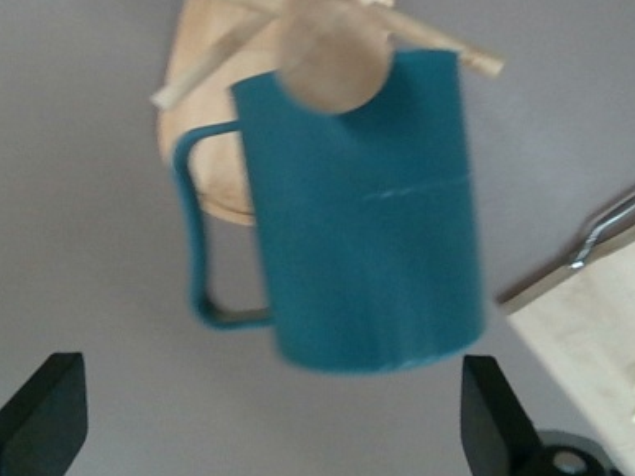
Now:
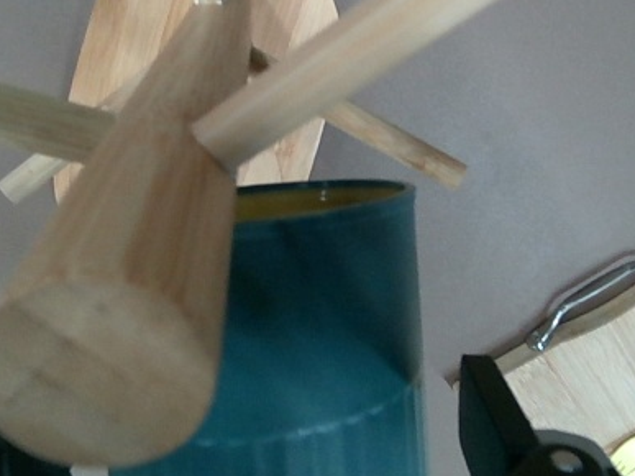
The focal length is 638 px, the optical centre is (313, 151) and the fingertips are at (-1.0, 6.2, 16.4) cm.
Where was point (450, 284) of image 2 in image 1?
[495, 213]
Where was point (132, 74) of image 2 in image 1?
[220, 34]
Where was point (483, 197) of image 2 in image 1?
[519, 132]
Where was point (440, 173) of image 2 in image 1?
[483, 66]
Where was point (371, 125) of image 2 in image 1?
[430, 34]
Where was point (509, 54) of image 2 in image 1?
[536, 4]
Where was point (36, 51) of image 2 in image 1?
[143, 24]
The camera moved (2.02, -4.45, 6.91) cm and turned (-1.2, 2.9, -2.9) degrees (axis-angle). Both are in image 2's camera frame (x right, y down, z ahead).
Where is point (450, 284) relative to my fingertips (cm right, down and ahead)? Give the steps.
In image 1: (495, 213)
Lens distortion: small
Without the rotation = (495, 213) rotated by (1.2, -2.9, 2.9) degrees = (457, 207)
Shift in y = 207 - 284 = -77 px
Pixels from centre = 207 - 151 = 56 px
Depth = (focal length * move down - pixels from centre * move ahead) / shift = (638 * (-4.45) - 56 * 6.91) / (-77) = (-2839.1 - 386.96) / (-77) = -3226.06 / (-77) = 41.9 cm
Right of the camera = (x - centre x) * depth / focal length = (450 - 313) * 41.9 / 638 = 9.0 cm
Down from the camera = (y - centre y) * depth / focal length = (284 - 151) * 41.9 / 638 = 8.7 cm
Offset = (right, down, depth) - fingertips = (9.0, 8.7, 41.9) - (-1.0, 6.2, 16.4) = (10.0, 2.5, 25.5) cm
If I closed now, would that point be between the fingertips? no
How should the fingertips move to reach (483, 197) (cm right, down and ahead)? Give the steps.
In image 1: (519, 132)
Lens distortion: small
Without the rotation = (519, 132) rotated by (1.2, -2.9, 2.9) degrees = (485, 128)
Shift in y = 128 - 197 = -69 px
Pixels from centre = 128 - 151 = -23 px
Depth = (focal length * move down - pixels from centre * move ahead) / shift = (638 * (-4.45) - (-23) * 6.91) / (-69) = (-2839.1 - (-158.93)) / (-69) = -2680.17 / (-69) = 38.8 cm
Right of the camera = (x - centre x) * depth / focal length = (483 - 313) * 38.8 / 638 = 10.3 cm
Down from the camera = (y - centre y) * depth / focal length = (197 - 151) * 38.8 / 638 = 2.8 cm
Offset = (right, down, depth) - fingertips = (10.3, 2.8, 38.8) - (-1.0, 6.2, 16.4) = (11.3, -3.4, 22.4) cm
If I closed now, would that point be between the fingertips? no
